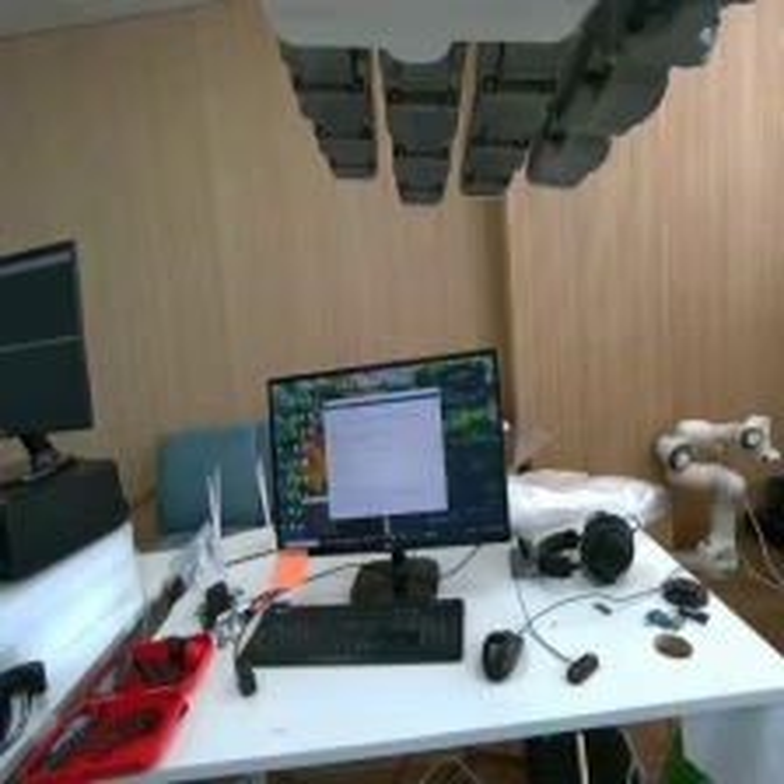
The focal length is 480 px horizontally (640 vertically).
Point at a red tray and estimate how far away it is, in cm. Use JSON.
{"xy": [141, 754], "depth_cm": 74.8}
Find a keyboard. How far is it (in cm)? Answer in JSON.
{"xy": [400, 631], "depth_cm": 96.1}
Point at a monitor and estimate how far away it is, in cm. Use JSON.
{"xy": [397, 460], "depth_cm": 110.8}
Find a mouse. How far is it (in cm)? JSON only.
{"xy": [502, 652], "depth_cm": 83.5}
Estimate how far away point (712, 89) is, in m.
2.538
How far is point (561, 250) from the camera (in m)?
2.518
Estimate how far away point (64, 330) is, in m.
1.144
